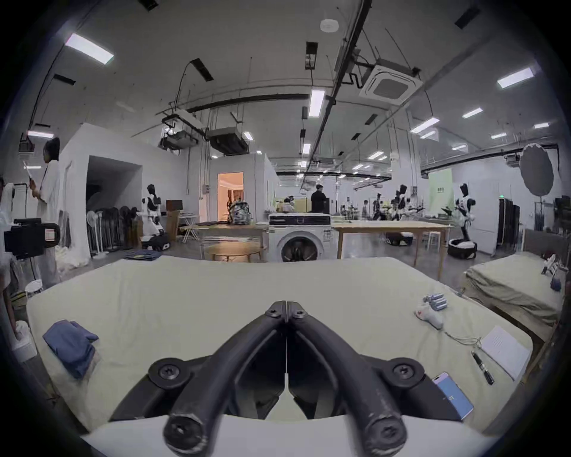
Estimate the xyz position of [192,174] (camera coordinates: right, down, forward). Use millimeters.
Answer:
(-3549, -2070, 5632)

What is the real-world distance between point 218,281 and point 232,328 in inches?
14.90

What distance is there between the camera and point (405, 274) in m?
0.75

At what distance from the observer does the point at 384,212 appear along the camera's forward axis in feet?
19.49

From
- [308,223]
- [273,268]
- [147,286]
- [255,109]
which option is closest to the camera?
[147,286]

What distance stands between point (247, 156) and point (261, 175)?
3.237 feet

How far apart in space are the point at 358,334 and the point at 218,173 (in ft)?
23.32

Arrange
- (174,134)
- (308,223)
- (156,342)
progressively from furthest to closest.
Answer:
1. (174,134)
2. (308,223)
3. (156,342)

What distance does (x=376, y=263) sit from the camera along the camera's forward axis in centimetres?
96.8

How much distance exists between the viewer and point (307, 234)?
5.102 ft

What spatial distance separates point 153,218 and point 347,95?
7.35 metres

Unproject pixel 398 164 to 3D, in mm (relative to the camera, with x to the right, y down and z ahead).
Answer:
(4408, -2504, 5330)

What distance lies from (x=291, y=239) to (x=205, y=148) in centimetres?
629.2

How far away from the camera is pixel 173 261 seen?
100.6 cm

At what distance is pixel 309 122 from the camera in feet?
23.47

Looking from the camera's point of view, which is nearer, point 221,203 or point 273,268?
point 273,268

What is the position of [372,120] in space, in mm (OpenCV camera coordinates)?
(4098, -5092, 6260)

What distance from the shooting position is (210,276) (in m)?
0.81

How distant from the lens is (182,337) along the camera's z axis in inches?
14.11

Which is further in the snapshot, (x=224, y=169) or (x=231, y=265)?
(x=224, y=169)

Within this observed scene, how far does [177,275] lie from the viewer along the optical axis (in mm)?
787

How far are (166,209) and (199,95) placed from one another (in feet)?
14.04

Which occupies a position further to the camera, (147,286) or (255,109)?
(255,109)
